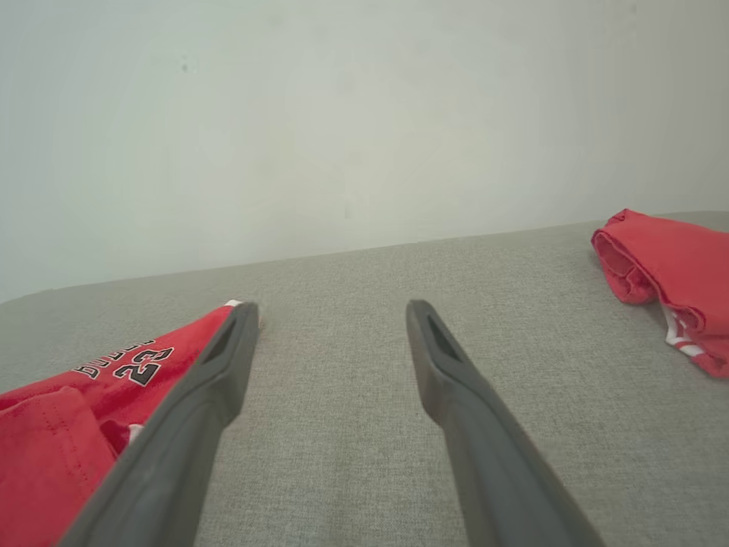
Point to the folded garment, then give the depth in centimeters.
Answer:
[724,281], 23.6 centimeters

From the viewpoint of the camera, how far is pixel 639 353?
0.755ft

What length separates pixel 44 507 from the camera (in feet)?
0.465

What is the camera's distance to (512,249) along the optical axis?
386mm

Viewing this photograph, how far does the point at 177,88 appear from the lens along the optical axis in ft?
1.787

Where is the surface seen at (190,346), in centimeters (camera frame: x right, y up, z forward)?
(-12.8, -5.4, 26.4)

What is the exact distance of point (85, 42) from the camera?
52.9cm

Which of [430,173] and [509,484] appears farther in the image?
[430,173]

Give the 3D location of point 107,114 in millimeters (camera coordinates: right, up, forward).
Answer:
(-400, 249, 569)

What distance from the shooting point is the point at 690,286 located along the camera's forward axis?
0.785ft

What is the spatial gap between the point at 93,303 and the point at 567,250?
53.4 cm

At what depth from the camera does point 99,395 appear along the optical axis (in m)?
0.218

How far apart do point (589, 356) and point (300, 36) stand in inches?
19.93

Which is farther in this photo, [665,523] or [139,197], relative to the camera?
[139,197]

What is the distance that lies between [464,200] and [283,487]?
489 mm

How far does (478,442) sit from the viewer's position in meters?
0.067

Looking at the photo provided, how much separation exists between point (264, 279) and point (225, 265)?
11.43 inches

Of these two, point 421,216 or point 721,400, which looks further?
point 421,216
